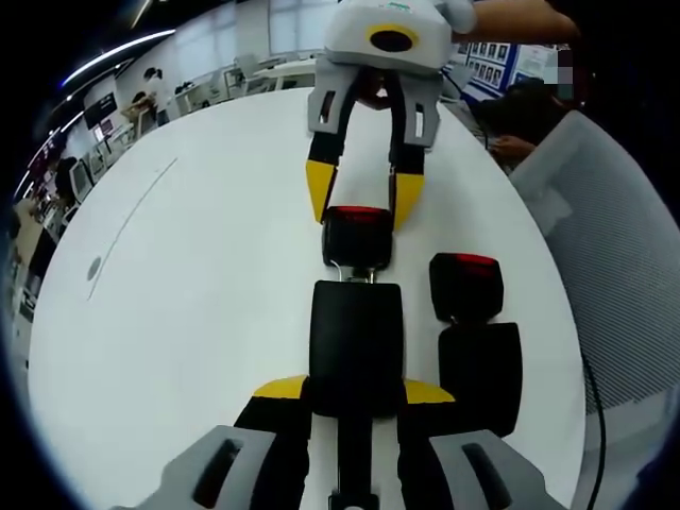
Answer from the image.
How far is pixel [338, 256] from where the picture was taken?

0.159 m.

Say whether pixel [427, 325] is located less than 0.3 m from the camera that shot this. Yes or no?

Yes.

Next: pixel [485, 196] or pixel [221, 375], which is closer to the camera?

Pixel [221, 375].

